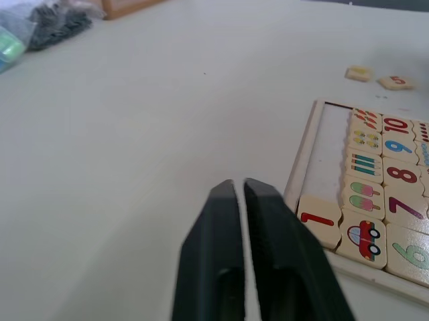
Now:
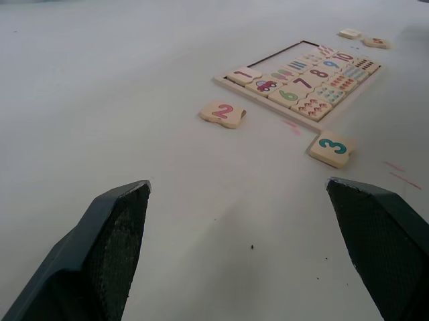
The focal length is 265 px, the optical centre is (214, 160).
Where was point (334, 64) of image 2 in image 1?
[400, 145]
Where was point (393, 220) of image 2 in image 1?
on the gripper
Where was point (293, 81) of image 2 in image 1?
[391, 210]
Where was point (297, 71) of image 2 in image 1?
[374, 178]
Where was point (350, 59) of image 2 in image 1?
[406, 126]
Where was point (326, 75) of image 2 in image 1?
[414, 177]
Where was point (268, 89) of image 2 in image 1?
[377, 249]
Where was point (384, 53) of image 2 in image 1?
[418, 98]
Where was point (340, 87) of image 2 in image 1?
out of view
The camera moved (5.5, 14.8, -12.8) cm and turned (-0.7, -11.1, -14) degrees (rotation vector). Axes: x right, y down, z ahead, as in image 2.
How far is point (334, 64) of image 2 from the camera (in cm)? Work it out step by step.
Match in image 1: (400, 145)
Lens distortion: small
Corrected for the turn = (400, 145) rotated by (0.7, 11.1, 14) degrees = (487, 199)
Parallax in x = 487 - 334 = 153 px
Pixels from centre = 487 - 214 = 273 px
Depth = (focal length * move right - pixels from centre * move ahead) / parallax = (265 * 5.5 - 273 * (-12.8)) / 153 = (1457.5 - (-3494.4)) / 153 = 4951.9 / 153 = 32.4 cm
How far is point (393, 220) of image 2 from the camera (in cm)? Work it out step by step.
Match in image 1: it moves with the camera, so can't triangulate
Estimated depth ≈ 6.7 cm
